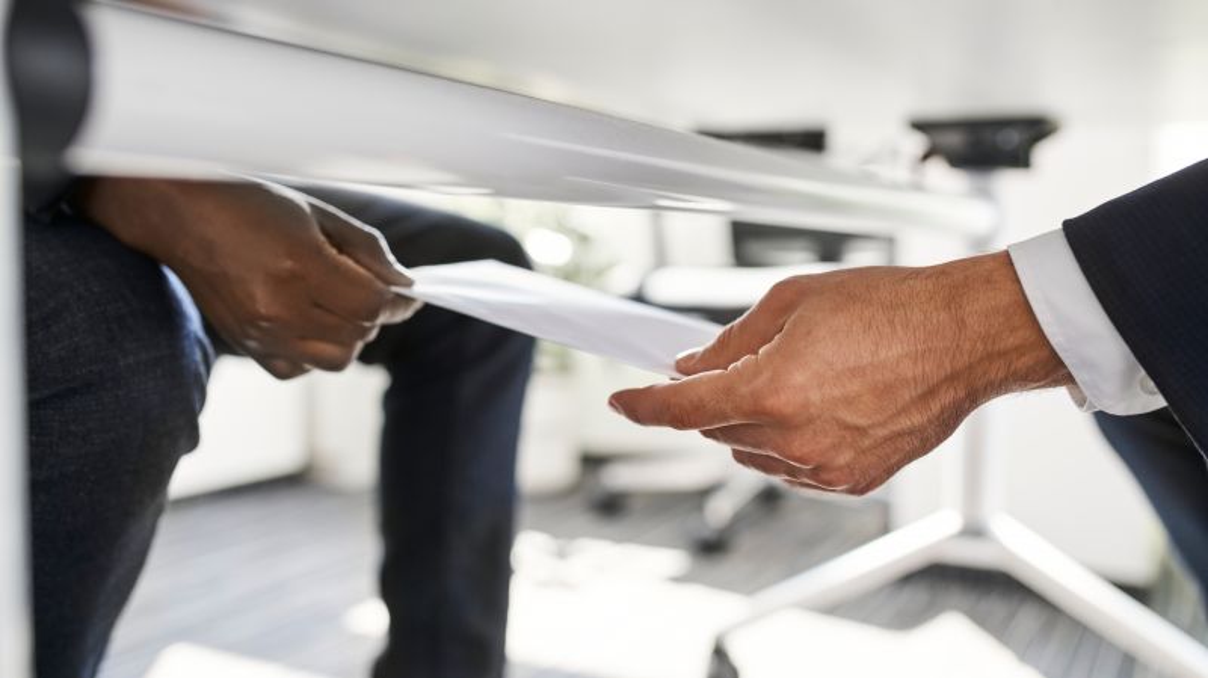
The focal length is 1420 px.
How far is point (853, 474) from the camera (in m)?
0.614
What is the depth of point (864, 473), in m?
0.616
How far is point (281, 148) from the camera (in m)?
0.423
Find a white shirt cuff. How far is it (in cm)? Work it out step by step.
Location: (1081, 329)
Edges: (1026, 240), (1133, 412)
Size in pixels = √((1133 - 1026)² + (412 - 240)²) = 203 px
Real size ≈ 8.5 cm
Depth = focal length × real size / size in pixels = 1420 × 8.5 / 203 = 59.5 cm
